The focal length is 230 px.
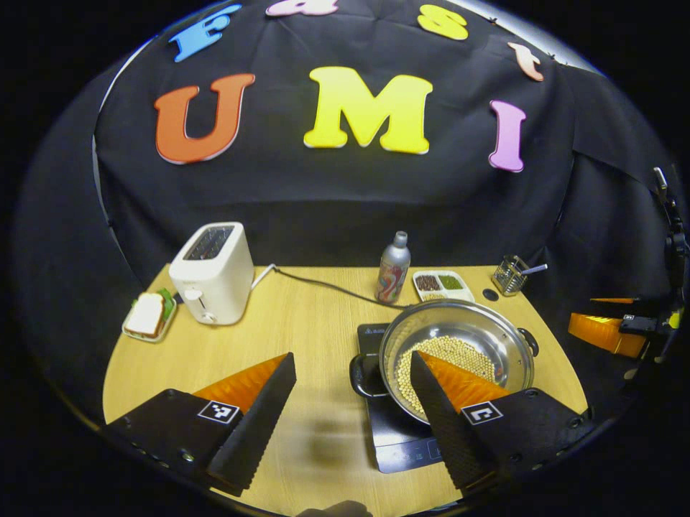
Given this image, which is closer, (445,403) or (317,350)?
(445,403)

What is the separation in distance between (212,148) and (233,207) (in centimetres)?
18.3

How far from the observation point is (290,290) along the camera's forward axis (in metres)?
0.554

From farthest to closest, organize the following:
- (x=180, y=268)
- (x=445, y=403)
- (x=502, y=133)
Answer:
(x=502, y=133)
(x=180, y=268)
(x=445, y=403)

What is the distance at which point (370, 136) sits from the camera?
17.47 inches

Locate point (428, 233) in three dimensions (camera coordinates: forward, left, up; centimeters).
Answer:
(62.1, -23.8, 8.1)

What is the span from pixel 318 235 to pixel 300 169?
7.89 inches

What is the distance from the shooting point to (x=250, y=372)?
103mm

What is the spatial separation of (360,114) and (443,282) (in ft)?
1.774

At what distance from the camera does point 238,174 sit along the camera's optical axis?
0.474 metres

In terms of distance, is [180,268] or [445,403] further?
[180,268]

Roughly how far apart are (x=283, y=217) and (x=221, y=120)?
0.323 m

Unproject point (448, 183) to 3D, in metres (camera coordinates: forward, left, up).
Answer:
(0.530, -0.269, 0.226)

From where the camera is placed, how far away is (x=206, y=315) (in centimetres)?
38.9

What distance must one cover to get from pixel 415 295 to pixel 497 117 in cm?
61.3

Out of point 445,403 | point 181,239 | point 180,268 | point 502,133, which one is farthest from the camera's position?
point 181,239

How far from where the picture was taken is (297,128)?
1.404 feet

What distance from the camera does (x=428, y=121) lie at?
424mm

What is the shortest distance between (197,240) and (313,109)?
0.412 m

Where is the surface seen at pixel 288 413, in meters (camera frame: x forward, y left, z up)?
(0.284, 0.097, -0.281)

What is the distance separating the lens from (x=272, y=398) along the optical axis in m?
0.087

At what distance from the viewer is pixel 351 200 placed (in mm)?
544

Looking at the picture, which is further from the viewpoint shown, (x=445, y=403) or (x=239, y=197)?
(x=239, y=197)
